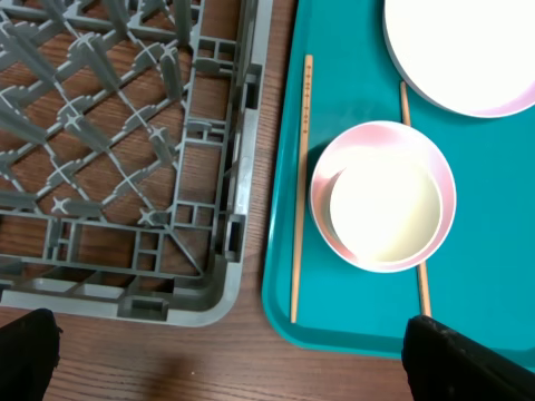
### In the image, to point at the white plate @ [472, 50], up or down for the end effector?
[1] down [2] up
2

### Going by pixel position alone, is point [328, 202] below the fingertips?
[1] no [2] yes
1

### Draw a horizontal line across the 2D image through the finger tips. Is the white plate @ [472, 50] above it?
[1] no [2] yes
2

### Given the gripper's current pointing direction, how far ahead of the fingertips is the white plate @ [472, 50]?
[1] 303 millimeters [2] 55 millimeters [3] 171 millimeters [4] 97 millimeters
1

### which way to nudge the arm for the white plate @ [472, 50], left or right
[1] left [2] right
2

